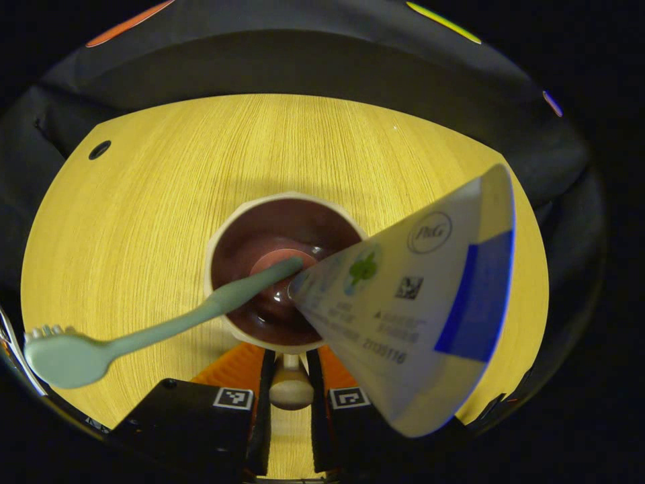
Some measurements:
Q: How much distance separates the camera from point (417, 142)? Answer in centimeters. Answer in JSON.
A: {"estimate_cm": 35.7}
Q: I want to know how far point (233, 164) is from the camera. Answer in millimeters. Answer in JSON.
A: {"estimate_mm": 274}
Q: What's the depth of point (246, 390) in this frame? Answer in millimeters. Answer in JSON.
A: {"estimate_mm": 63}
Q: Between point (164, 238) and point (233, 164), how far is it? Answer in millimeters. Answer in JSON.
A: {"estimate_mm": 154}
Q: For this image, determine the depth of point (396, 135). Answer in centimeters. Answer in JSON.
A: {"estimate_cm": 35.2}
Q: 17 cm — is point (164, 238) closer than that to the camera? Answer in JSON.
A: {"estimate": false}
